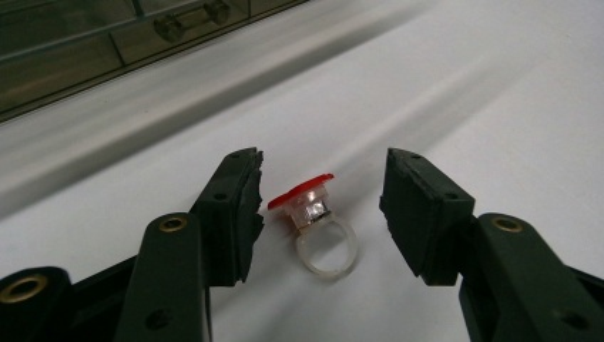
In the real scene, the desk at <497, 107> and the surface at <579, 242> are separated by 72 millimetres, point to point.
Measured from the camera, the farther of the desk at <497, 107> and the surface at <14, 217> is the desk at <497, 107>.
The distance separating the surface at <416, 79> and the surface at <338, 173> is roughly 76 millimetres.
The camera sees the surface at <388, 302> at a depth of 103 millimetres.
